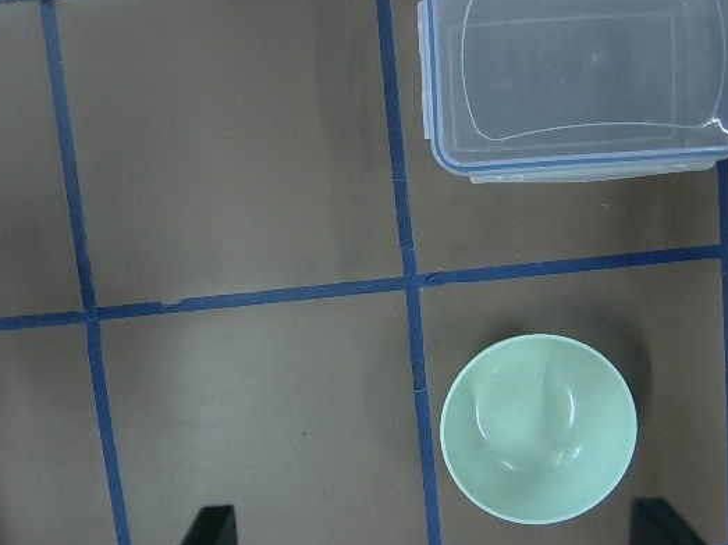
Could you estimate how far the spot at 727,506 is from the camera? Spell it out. Fifty centimetres
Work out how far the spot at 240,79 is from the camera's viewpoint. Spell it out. Forty-eight centimetres
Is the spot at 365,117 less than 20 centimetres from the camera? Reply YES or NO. NO
